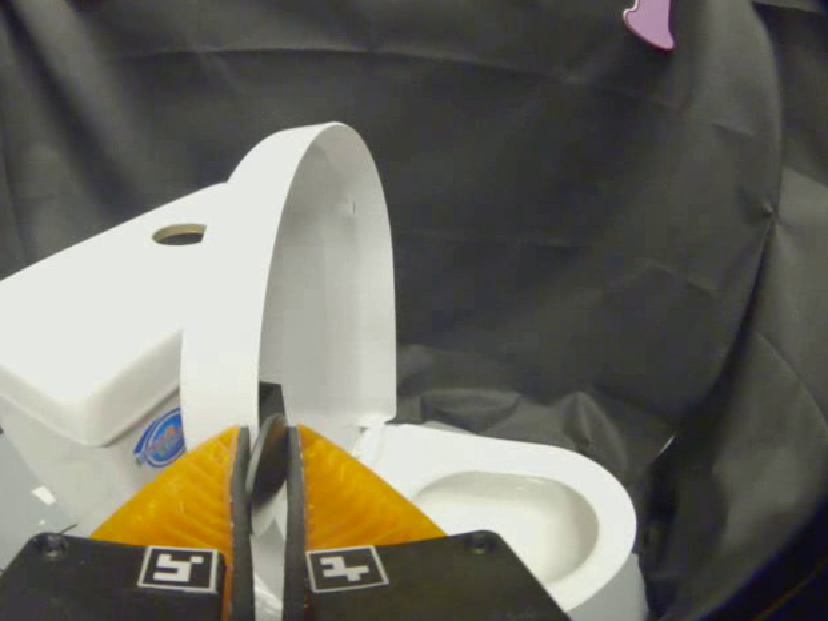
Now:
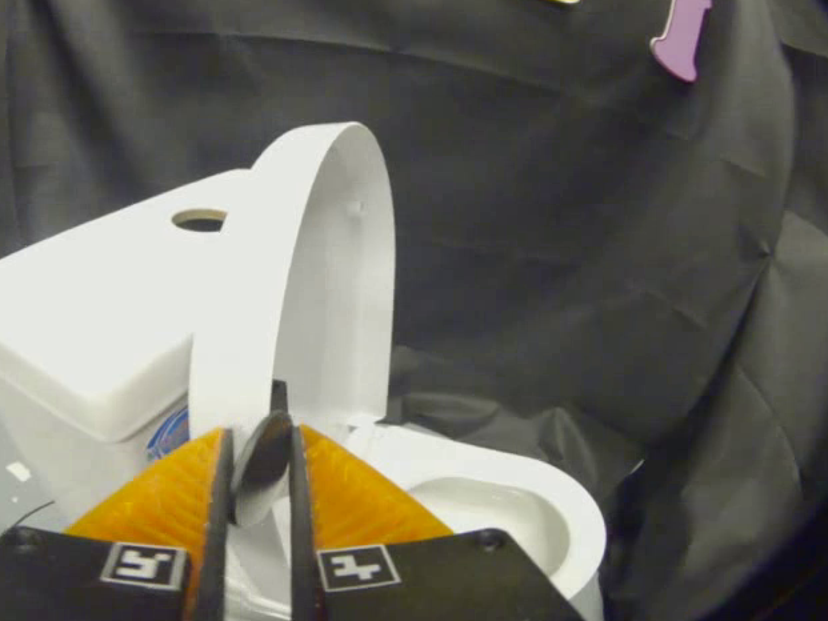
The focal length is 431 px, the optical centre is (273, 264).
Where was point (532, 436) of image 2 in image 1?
[556, 423]
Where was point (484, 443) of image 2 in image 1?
[506, 434]
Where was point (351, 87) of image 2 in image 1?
[333, 92]
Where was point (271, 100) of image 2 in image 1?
[257, 114]
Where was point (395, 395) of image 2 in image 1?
[409, 393]
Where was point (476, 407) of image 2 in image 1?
[496, 399]
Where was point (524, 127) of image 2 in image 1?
[509, 113]
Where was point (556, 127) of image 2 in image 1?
[541, 109]
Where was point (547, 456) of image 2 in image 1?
[572, 442]
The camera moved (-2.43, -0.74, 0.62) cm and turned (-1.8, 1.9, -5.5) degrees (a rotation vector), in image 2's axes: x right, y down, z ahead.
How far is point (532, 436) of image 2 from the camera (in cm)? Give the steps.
In image 1: (556, 423)
Lens distortion: too large to triangulate
Depth ≈ 93.1 cm
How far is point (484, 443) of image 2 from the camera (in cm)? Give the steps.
In image 1: (506, 434)
Lens distortion: too large to triangulate
Depth ≈ 96.2 cm
